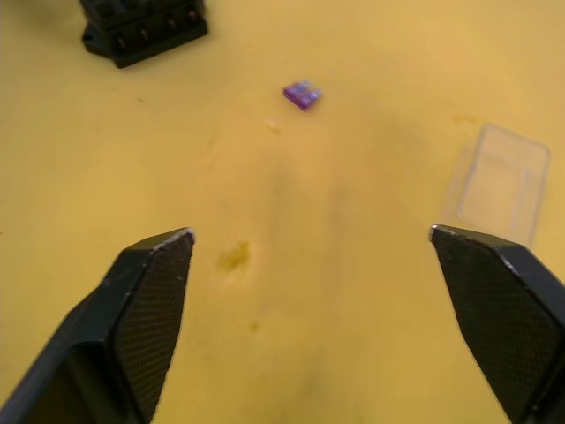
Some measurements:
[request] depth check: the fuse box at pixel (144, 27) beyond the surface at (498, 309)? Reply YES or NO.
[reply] YES
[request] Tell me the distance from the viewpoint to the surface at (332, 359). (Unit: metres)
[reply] about 0.140 m
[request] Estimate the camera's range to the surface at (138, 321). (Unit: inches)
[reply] about 2.6 in
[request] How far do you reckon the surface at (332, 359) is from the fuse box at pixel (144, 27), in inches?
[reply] about 8.3 in
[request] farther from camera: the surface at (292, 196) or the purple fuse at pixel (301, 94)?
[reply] the purple fuse at pixel (301, 94)
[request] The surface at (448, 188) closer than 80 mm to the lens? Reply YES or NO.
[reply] NO
